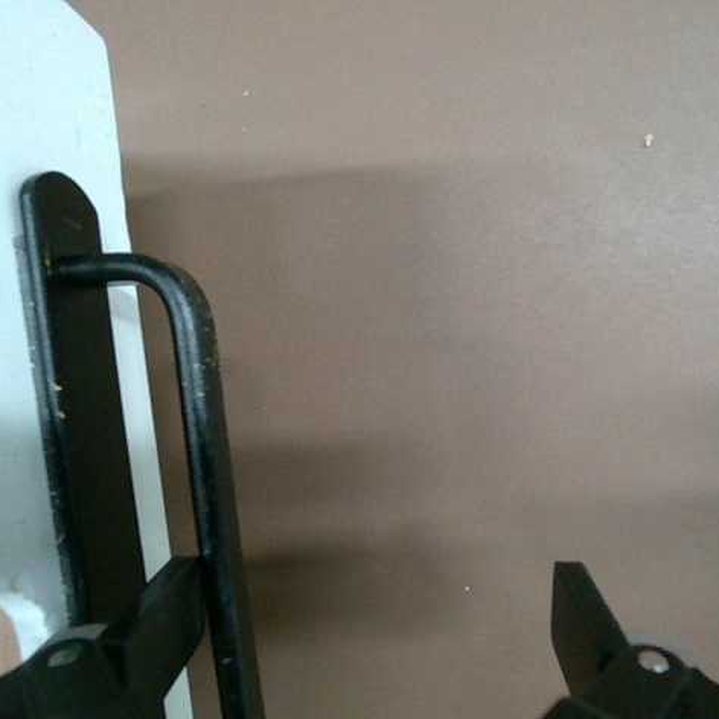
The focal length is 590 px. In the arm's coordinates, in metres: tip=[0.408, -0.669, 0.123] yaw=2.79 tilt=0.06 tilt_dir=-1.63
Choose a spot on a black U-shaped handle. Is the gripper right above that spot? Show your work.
Black U-shaped handle: at (200, 444)
Where the gripper would land: (402, 488)
Error right in the image ≈ -0.039 m
Error up in the image ≈ 0.048 m
Image right, in the arm's axes = (cos(yaw), sin(yaw)) = (cos(2.79), sin(2.79)) = (-0.939, 0.344)
Image up, in the arm's axes = (-sin(yaw), cos(yaw)) = (-0.344, -0.939)
Move = error right * image right + error up * image up = -0.039 * (-0.939, 0.344) + 0.048 * (-0.344, -0.939) = (0.020, -0.058) m
New position = tip + move = (0.408, -0.669) + (0.020, -0.058) = (0.428, -0.727) m
Distance to move = sqrt(0.020^2 + (-0.058)^2) = 0.061 m
Lined up (within 0.02 m)? 0.061 >= 0.02, so no
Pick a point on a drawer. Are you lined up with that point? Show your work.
Drawer: at (8, 198)
Where the gripper would land: (402, 488)
Error right in the image ≈ -0.090 m
Error up in the image ≈ 0.108 m
Image right, in the arm's axes = (cos(yaw), sin(yaw)) = (cos(2.79), sin(2.79)) = (-0.939, 0.344)
Image up, in the arm's axes = (-sin(yaw), cos(yaw)) = (-0.344, -0.939)
Move = error right * image right + error up * image up = -0.090 * (-0.939, 0.344) + 0.108 * (-0.344, -0.939) = (0.047, -0.132) m
New position = tip + move = (0.408, -0.669) + (0.047, -0.132) = (0.455, -0.801) m
Distance to move = sqrt(0.047^2 + (-0.132)^2) = 0.140 m
Lined up (within 0.02 m)? 0.140 >= 0.02, so no
